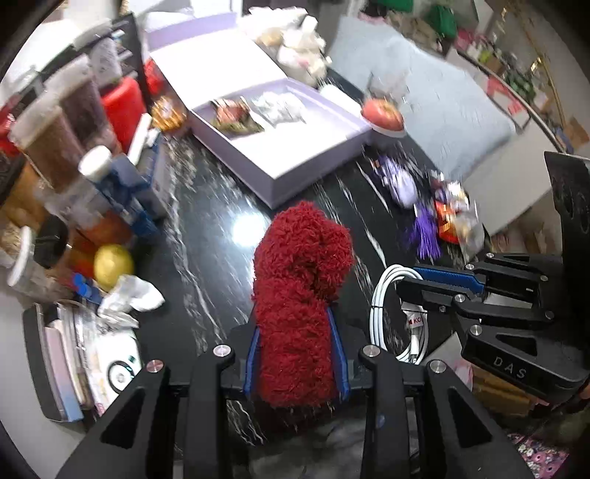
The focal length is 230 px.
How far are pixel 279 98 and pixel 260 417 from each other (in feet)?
1.588

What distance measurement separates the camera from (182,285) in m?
0.243

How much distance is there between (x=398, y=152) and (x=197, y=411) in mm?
491

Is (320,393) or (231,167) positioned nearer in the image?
(320,393)

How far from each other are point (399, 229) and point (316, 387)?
289 mm

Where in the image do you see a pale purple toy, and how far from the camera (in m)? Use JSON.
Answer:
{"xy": [400, 181], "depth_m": 0.309}

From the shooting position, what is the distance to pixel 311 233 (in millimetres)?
105

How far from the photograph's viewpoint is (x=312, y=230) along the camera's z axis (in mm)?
106

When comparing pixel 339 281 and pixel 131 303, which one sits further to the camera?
pixel 131 303

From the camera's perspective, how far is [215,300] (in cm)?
24.2

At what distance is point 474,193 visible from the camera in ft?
1.486

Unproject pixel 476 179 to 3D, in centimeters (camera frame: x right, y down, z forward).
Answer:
(48.0, -18.3, 42.9)

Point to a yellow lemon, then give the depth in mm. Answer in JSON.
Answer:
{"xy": [113, 264], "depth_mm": 194}

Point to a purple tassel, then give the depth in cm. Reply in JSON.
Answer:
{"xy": [426, 236], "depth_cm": 31.3}

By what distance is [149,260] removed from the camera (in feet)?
0.815

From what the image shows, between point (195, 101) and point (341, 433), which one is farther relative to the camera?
point (195, 101)

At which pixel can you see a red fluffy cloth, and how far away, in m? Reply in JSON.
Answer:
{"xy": [301, 291], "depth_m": 0.097}

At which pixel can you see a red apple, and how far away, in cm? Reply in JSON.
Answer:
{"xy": [384, 114], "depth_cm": 32.0}

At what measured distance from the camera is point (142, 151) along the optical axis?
22.3cm

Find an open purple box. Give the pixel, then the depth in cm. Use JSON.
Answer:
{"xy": [280, 136], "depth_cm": 36.1}

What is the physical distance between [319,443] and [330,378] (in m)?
0.191

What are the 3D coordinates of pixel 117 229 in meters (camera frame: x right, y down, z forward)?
(-0.210, -0.024, 0.208)

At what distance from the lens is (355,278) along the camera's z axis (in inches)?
10.78
